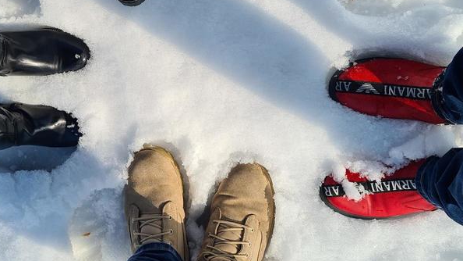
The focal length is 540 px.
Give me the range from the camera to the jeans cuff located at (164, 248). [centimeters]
91.8 centimeters.

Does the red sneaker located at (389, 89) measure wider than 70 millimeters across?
Yes.

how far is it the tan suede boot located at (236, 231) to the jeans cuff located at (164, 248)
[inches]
5.1 inches.

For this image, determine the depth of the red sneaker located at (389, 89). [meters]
0.943 meters.

